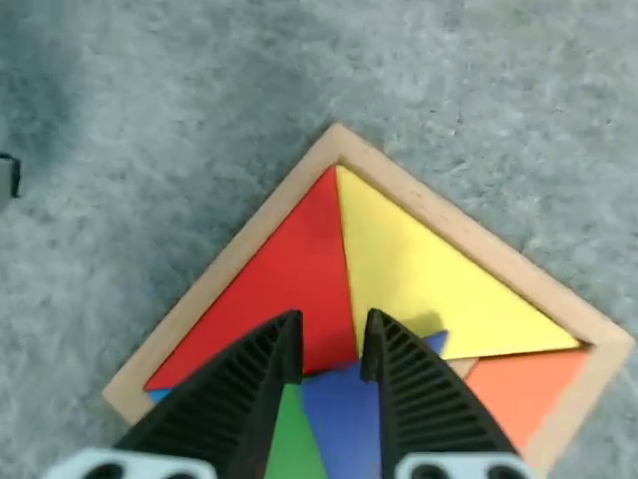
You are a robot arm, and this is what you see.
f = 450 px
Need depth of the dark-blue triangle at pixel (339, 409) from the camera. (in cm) 14.2 cm.
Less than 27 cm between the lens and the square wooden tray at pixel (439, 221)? Yes.
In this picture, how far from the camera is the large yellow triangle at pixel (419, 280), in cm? 15.2 cm.
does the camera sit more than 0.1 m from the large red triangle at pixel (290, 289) Yes.
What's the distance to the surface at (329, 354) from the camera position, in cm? 14.6 cm.
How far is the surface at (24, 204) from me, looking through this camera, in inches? 6.8 in.
